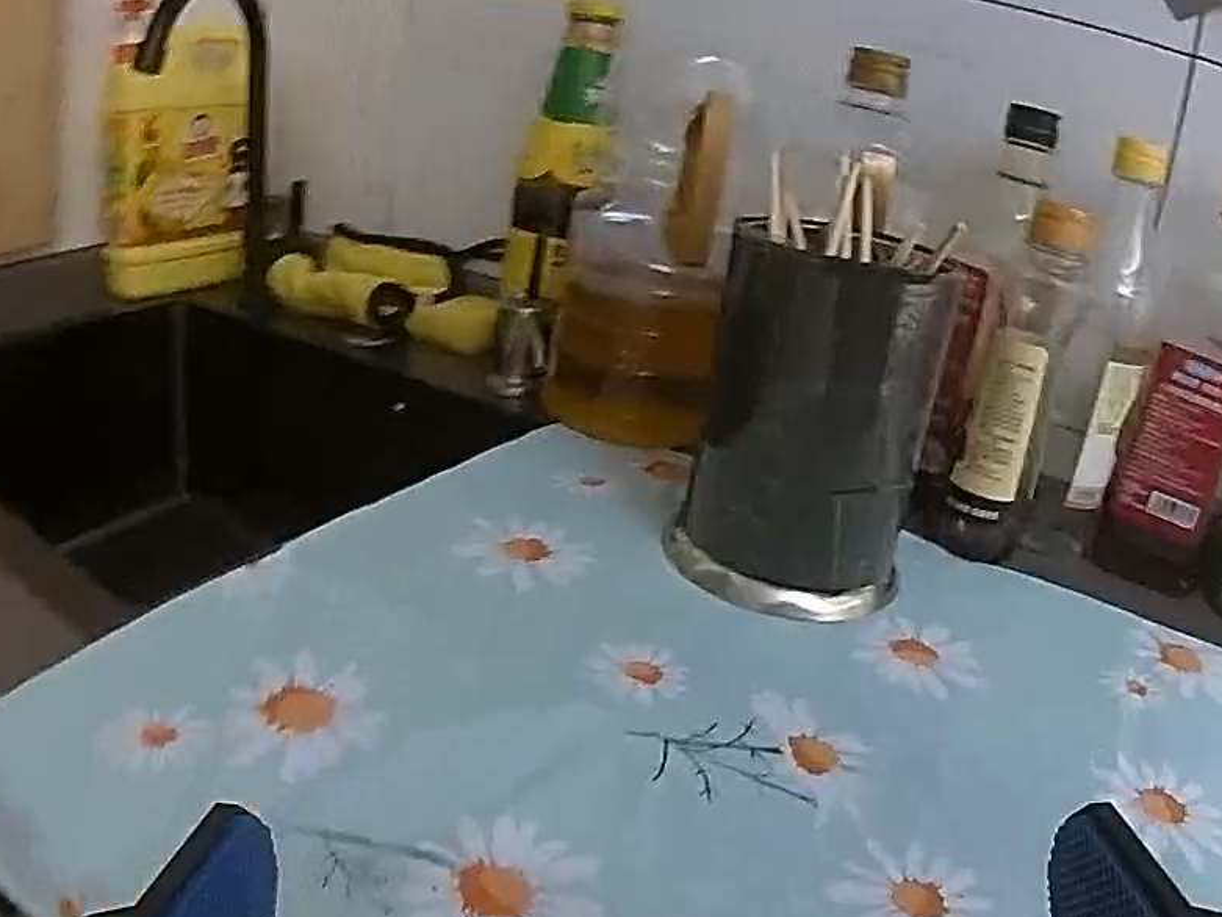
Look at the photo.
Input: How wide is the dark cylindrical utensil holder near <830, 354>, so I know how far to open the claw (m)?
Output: 0.096m
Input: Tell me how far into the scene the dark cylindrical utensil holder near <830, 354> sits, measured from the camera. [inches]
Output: 15.3in
